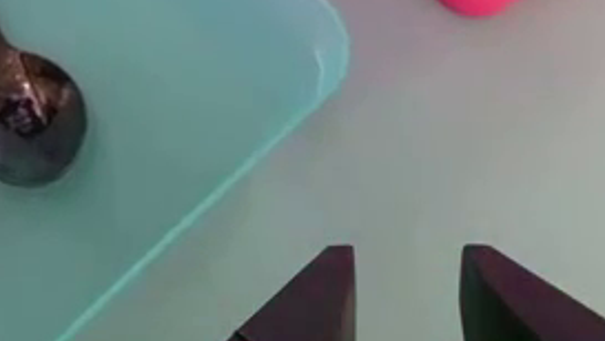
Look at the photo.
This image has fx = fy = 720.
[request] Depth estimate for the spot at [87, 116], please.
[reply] approximately 23.3cm
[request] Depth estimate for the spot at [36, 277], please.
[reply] approximately 23.1cm
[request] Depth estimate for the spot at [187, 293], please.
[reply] approximately 23.8cm
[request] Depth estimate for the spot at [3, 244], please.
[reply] approximately 23.3cm
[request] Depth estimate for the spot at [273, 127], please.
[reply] approximately 26.0cm
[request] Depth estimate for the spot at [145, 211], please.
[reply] approximately 24.4cm
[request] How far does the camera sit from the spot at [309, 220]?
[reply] approximately 25.2cm
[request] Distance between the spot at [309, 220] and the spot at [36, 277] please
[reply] approximately 8.9cm
